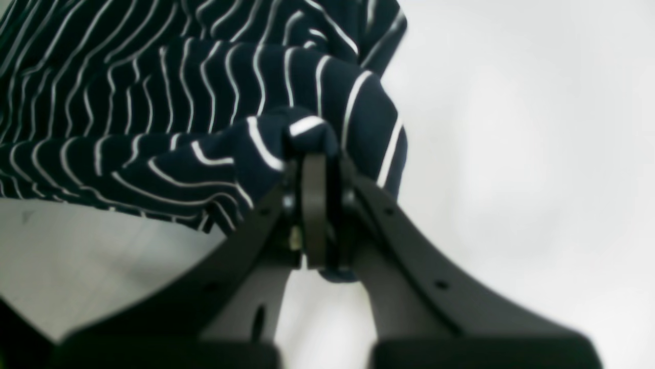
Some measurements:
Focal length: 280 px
The camera is separated from the spot at pixel <549, 138> by 0.195 m.
The camera is separated from the spot at pixel <191, 237> by 0.231 m.
The camera is separated from the spot at pixel <371, 202> by 0.088 m.
